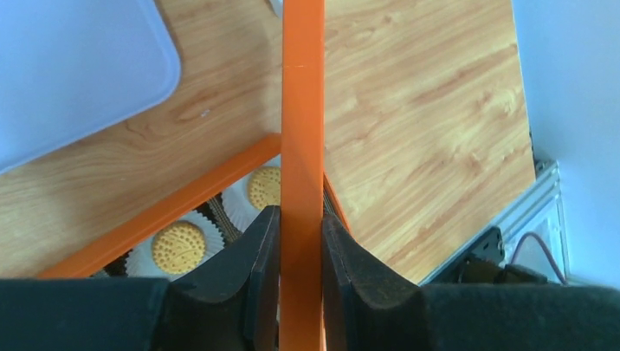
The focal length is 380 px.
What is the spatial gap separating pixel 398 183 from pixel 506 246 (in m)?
0.315

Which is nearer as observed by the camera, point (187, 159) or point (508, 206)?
point (187, 159)

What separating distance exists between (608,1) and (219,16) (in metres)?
0.578

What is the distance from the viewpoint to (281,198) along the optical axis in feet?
0.443

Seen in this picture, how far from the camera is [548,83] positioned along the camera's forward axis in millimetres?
680

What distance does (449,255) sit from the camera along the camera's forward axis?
597mm

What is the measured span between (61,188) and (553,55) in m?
0.750

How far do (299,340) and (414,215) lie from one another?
43.1 cm

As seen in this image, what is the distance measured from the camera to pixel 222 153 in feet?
1.222

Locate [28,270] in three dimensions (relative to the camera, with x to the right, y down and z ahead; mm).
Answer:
(-231, 78, 298)

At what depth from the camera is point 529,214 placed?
0.711 m

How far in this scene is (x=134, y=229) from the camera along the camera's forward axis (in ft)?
1.002

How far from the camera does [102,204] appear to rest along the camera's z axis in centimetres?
32.0

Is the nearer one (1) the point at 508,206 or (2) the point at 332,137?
(2) the point at 332,137

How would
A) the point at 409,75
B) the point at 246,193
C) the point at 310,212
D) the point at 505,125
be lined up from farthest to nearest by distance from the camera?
the point at 505,125 → the point at 409,75 → the point at 246,193 → the point at 310,212

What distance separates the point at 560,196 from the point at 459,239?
0.327 m

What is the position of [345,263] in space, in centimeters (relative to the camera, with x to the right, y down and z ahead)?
(0.9, 2.1, 9.0)

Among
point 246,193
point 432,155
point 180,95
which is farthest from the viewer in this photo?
point 432,155

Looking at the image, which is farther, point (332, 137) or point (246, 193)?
point (332, 137)

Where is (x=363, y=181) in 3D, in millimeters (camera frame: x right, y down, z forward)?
(67, 8, 477)

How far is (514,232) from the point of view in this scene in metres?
0.692

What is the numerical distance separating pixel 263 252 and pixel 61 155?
0.281 m

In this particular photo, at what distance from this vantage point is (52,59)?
0.927 ft
